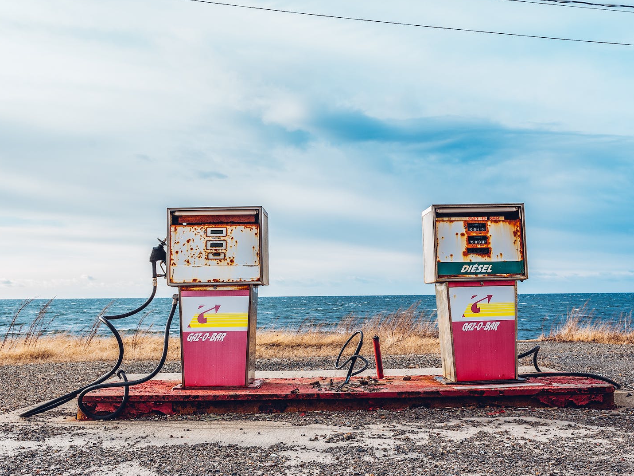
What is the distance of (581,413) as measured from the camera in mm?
5867

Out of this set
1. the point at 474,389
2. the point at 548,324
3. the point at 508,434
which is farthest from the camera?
the point at 548,324

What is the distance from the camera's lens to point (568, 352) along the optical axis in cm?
1181

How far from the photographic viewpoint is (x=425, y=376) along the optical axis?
285 inches

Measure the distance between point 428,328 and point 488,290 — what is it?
411 inches

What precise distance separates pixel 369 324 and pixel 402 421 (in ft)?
36.8

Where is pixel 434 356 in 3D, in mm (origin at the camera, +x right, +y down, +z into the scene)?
(2210, 2231, 11093)

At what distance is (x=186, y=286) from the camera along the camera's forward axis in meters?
6.53

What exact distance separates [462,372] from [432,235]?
155 centimetres

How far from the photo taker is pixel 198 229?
647 centimetres

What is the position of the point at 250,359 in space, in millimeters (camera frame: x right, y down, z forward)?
(-735, 1367, 6746)

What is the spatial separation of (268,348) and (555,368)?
712cm

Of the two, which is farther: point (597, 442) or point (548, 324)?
point (548, 324)

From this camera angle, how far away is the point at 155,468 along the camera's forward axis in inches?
177

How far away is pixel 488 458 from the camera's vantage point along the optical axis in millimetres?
4459

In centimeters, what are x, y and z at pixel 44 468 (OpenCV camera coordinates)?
(-202, 171, 458)

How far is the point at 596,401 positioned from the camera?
6117 millimetres

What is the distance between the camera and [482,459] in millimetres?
4439

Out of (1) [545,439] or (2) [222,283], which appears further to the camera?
(2) [222,283]

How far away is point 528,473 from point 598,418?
2009 mm

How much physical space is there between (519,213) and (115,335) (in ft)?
14.9

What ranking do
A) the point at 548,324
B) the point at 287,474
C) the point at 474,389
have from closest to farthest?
the point at 287,474, the point at 474,389, the point at 548,324
